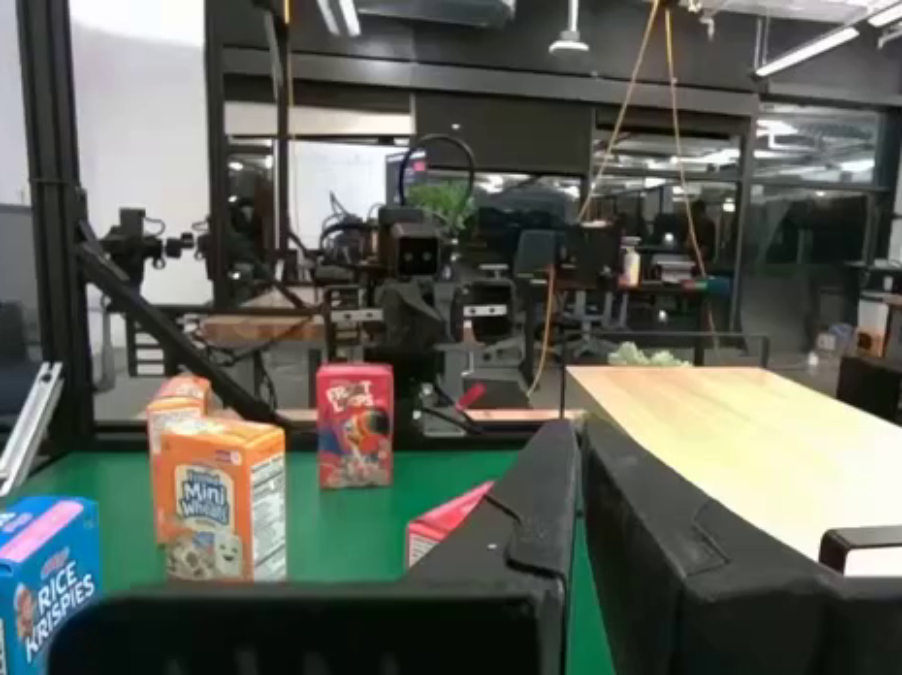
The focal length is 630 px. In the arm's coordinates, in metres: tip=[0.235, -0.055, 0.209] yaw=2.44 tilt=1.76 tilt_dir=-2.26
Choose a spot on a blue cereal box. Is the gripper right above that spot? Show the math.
Blue cereal box: at (4, 582)
Spot straight below the gripper: below the image
Gap right in the image: about -0.221 m
Gap up in the image: about 0.135 m
Image right, in the arm's axes = (cos(yaw), sin(yaw)) = (cos(2.44), sin(2.44)) = (-0.764, 0.645)
Image up, in the arm's axes = (-sin(yaw), cos(yaw)) = (-0.645, -0.764)
Move = gap right * image right + gap up * image up = -0.221 * (-0.764, 0.645) + 0.135 * (-0.645, -0.764) = (0.082, -0.246) m
Goal = tip + move = (0.235, -0.055) + (0.082, -0.246) = (0.317, -0.301) m
Distance to move = sqrt(0.082^2 + (-0.246)^2) = 0.259 m
Lined up (within 0.02 m)? 0.259 >= 0.02, so no
